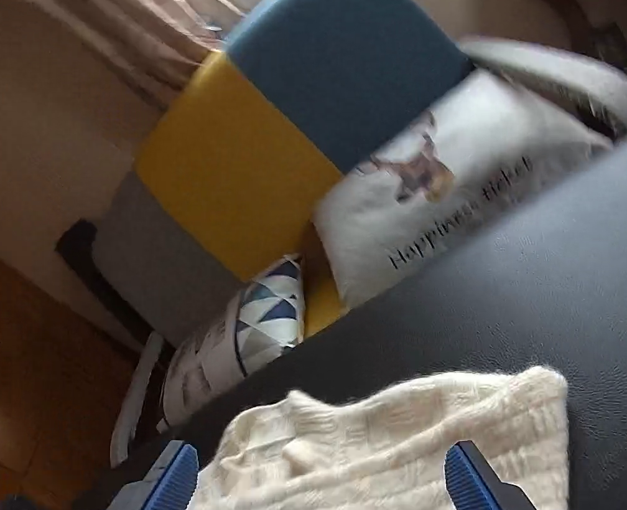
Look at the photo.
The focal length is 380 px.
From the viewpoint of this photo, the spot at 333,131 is 32.1 inches away.
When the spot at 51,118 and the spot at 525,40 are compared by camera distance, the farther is the spot at 51,118.
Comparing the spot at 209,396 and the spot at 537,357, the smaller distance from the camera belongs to the spot at 537,357.
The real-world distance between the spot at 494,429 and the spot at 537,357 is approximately 2.4 inches.
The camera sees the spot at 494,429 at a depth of 6.4 inches.
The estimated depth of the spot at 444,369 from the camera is 9.5 inches.
